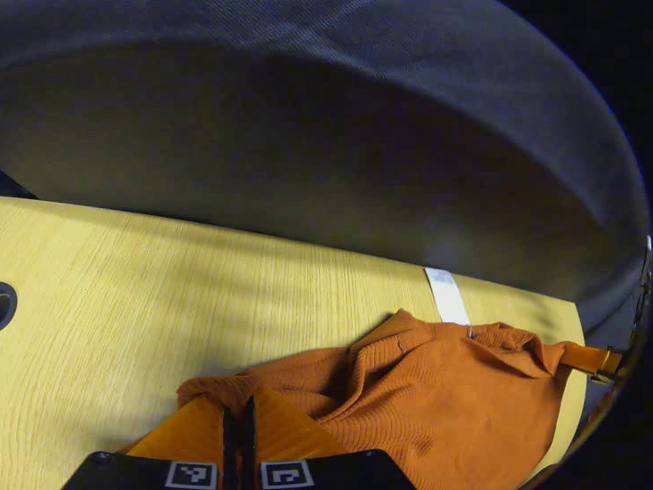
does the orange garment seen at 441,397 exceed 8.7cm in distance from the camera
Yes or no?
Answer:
Yes
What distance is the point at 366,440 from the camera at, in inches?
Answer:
5.4in
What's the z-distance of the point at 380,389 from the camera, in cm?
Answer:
16.8cm
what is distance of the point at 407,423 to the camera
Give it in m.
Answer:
0.157m
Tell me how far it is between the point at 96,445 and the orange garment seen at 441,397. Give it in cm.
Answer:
25.6cm
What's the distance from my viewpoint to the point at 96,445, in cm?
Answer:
8.6cm
